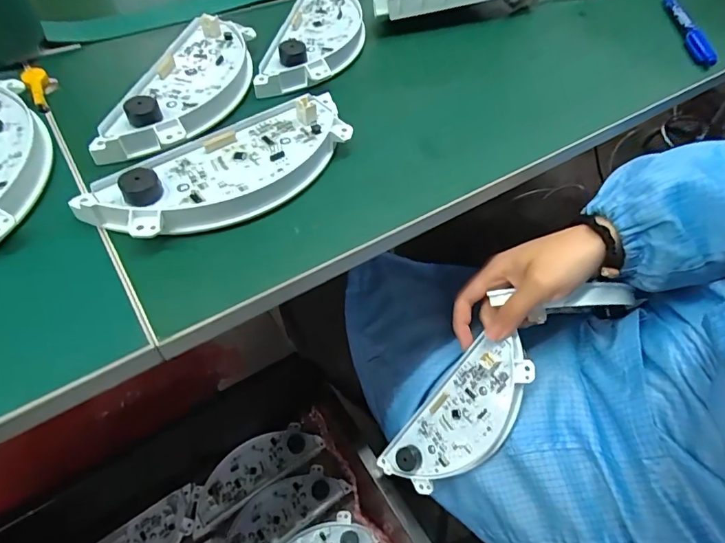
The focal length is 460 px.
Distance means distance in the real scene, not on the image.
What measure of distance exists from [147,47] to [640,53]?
462 mm

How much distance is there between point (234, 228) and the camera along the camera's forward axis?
0.888ft

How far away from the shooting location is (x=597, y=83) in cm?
42.4

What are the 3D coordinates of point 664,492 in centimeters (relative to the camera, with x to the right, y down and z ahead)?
(21.1, 15.5, 32.1)

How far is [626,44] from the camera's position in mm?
454

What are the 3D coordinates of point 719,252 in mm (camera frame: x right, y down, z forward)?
(268, -14, 346)

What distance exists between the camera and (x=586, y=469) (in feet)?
1.20

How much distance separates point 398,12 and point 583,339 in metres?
0.34

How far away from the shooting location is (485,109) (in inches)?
15.84

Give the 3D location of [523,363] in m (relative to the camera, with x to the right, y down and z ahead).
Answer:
(0.126, 0.073, 0.362)

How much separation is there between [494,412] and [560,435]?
0.190 feet

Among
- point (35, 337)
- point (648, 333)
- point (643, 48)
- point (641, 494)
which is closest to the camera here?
point (35, 337)

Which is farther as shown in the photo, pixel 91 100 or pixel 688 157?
pixel 91 100

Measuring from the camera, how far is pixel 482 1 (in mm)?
429

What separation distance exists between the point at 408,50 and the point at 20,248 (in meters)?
0.34

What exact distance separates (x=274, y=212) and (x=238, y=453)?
0.43 m

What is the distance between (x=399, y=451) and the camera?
407 mm

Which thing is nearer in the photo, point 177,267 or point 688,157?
point 177,267

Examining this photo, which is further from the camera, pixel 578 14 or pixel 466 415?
pixel 578 14

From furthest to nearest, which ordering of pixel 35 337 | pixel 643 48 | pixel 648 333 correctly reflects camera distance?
pixel 643 48 → pixel 648 333 → pixel 35 337

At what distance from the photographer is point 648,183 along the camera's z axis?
33.8 centimetres

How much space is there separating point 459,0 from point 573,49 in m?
0.12

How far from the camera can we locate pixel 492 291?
378 millimetres
